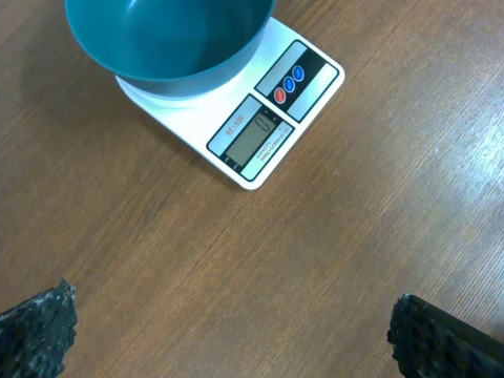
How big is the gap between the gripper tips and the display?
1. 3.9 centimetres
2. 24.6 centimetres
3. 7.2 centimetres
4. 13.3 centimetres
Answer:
2
